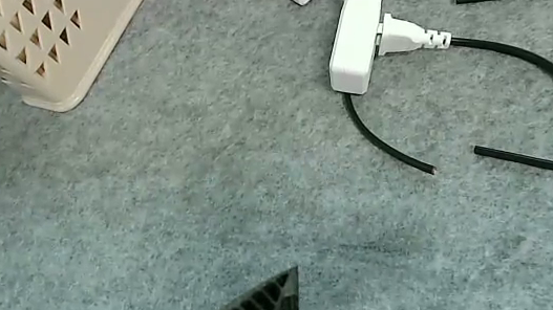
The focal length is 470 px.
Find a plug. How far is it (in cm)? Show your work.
Position in the image: (409, 36)
Opposite edges: (381, 34), (449, 42)
Size in the image = sqrt((449 - 381)^2 + (42 - 34)^2) = 68 px
True size ≈ 3.9 cm
Distance = focal length * true size / size in the image = 470 * 3.9 / 68 = 27.0 cm
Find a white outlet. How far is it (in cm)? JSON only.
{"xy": [354, 47], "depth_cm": 24.3}
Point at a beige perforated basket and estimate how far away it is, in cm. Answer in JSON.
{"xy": [58, 22], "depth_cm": 32.8}
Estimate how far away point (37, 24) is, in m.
0.316
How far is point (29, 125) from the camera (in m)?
0.363
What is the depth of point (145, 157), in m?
0.307
